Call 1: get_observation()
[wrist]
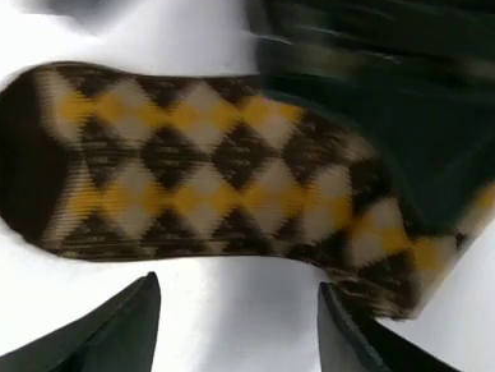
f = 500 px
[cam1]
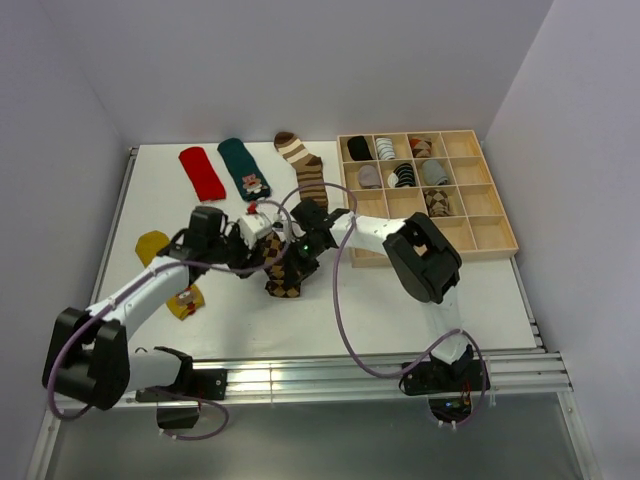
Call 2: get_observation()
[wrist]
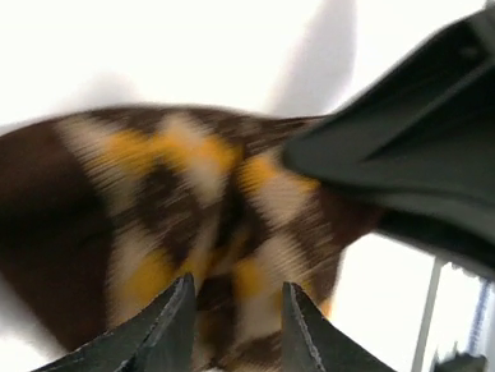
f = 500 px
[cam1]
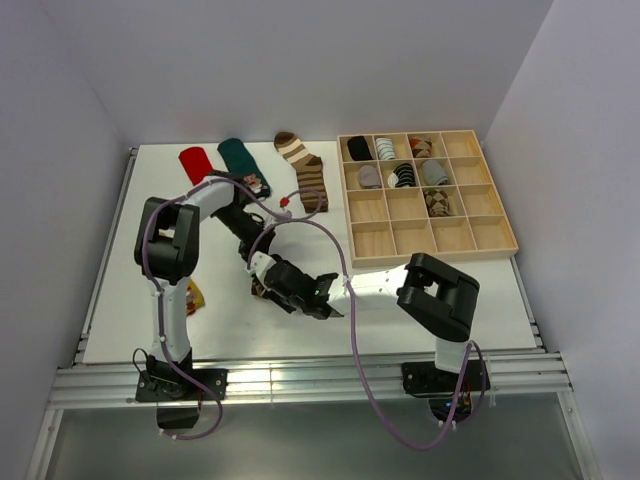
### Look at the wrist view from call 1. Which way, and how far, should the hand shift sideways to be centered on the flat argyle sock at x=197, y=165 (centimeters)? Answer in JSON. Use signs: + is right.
{"right_cm": -2.3}

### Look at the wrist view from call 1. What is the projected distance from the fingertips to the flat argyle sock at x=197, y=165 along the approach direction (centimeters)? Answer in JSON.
{"estimate_cm": 8.8}

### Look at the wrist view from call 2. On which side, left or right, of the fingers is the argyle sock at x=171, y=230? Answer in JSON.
{"estimate": "left"}

